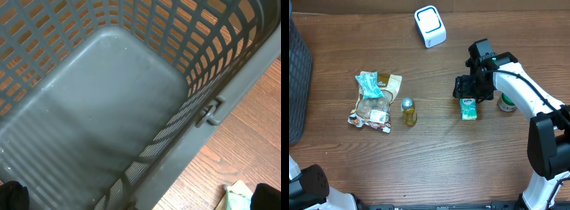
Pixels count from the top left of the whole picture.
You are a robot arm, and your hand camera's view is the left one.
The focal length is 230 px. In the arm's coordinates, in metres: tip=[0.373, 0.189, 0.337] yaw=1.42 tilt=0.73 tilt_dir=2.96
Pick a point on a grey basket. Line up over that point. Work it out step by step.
Grey basket: at (92, 121)
Spot straight below the gripper: (130, 189)
Error right in the image ≈ -0.069 m
Error up in the image ≈ 0.109 m
Image right, in the arm's axes = (cos(yaw), sin(yaw)) = (cos(1.42), sin(1.42)) = (0.150, 0.989)
Image up, in the arm's axes = (-sin(yaw), cos(yaw)) = (-0.989, 0.150)
Move = error right × image right + error up × image up = -0.069 × (0.150, 0.989) + 0.109 × (-0.989, 0.150) = (-0.118, -0.052) m
New position = tip + move = (0.373, 0.189) + (-0.118, -0.052) = (0.255, 0.137) m
Length of the move = √((-0.118)² + (-0.052)²) = 0.129 m
Lined up already (within 0.02 m)? 0.129 ≥ 0.02, so no
